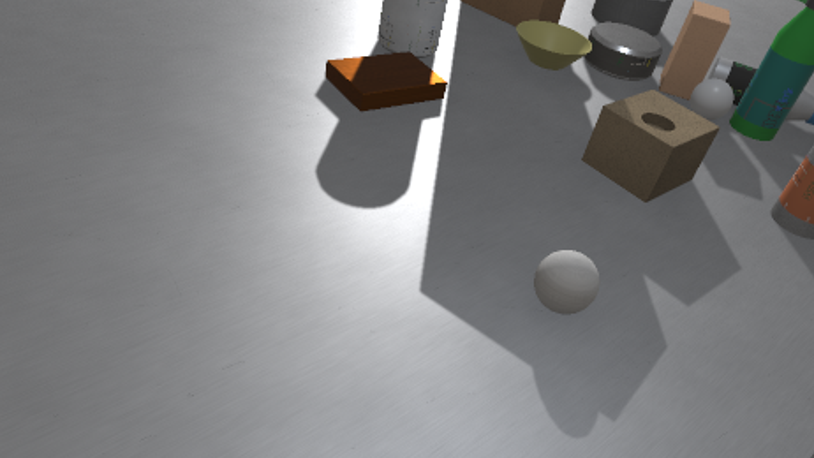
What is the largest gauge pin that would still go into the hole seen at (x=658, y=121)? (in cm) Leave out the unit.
3.0
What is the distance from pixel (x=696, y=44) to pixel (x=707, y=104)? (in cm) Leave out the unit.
7.2
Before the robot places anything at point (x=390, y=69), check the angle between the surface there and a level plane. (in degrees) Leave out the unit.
0
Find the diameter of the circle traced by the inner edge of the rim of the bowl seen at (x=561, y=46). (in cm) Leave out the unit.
8.4
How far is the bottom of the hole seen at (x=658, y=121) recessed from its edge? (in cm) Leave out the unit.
1.0
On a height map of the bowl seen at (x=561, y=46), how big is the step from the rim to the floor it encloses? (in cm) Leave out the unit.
2.6
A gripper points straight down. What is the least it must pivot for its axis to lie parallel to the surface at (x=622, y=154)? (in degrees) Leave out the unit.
0
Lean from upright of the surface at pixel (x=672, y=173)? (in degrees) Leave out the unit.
0
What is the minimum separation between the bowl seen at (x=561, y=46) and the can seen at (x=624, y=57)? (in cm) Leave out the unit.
0.8
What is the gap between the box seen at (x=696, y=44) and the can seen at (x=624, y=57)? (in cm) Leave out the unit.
1.1
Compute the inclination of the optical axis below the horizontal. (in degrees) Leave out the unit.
37
